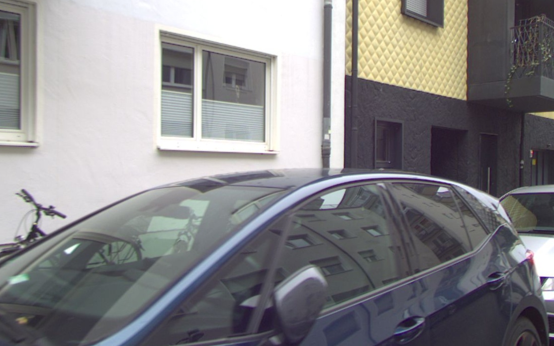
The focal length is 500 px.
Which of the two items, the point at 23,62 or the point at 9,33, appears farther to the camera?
the point at 9,33

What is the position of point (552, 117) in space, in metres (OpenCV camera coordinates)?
(7.80, -1.51, 14.83)

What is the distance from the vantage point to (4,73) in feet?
15.3

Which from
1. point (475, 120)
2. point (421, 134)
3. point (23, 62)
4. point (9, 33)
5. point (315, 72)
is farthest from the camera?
point (475, 120)

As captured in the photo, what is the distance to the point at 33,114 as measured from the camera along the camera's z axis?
4811 mm

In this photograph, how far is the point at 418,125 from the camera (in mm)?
9817

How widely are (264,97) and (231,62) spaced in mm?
1828

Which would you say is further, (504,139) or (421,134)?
(504,139)

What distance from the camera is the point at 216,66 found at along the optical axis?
924cm

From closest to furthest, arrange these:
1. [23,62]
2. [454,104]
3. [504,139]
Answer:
1. [23,62]
2. [454,104]
3. [504,139]

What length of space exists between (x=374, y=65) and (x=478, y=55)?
4056mm

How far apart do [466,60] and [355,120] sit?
175 inches

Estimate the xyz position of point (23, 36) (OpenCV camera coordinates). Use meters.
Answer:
(-2.51, -1.30, 4.76)

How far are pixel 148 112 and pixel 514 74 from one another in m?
8.18

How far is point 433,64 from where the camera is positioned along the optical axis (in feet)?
33.5

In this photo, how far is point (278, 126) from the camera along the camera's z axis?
284 inches

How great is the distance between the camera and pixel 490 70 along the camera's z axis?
432 inches

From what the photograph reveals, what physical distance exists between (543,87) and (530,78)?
31cm

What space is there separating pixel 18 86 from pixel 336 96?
4793 mm

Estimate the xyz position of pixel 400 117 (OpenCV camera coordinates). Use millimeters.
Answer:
(2249, -971, 9323)

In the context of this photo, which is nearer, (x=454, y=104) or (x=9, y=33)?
(x=9, y=33)

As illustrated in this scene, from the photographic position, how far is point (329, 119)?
7738 mm

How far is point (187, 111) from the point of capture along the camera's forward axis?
20.4ft
